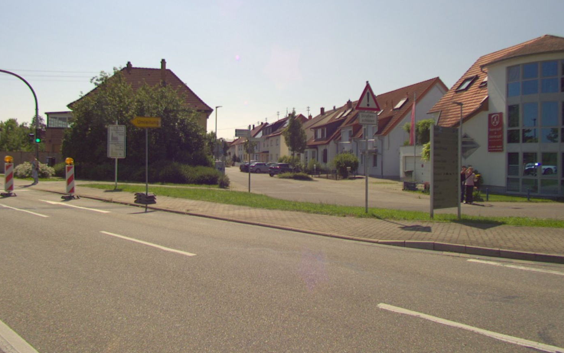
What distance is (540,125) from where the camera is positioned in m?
24.6

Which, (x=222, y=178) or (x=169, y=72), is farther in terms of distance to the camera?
(x=169, y=72)

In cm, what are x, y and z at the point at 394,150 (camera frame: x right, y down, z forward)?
(1088, -250, 4071)

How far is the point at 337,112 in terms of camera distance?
63.0 meters

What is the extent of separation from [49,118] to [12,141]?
35.3 feet

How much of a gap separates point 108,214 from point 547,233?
10.6m

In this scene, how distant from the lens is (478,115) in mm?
27711

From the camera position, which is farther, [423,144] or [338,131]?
[338,131]

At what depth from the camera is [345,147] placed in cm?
4941

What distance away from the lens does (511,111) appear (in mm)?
26178

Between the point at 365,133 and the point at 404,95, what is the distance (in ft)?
19.9

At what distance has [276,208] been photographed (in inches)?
502

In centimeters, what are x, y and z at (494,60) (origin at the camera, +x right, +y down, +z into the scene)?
(1594, -851, 3150)

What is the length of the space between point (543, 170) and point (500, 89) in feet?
17.8

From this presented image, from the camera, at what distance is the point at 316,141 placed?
57289 millimetres

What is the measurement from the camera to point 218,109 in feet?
118

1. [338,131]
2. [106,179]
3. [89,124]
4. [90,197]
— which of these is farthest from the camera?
[338,131]

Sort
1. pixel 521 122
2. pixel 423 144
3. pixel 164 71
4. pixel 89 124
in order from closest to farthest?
pixel 521 122
pixel 89 124
pixel 423 144
pixel 164 71

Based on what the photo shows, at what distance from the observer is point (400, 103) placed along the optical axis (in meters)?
43.0

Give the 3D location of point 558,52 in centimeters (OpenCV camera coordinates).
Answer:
(1542, -680, 2371)

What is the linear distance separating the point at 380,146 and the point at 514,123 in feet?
52.2

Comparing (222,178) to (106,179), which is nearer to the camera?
(222,178)

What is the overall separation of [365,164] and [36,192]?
3311cm
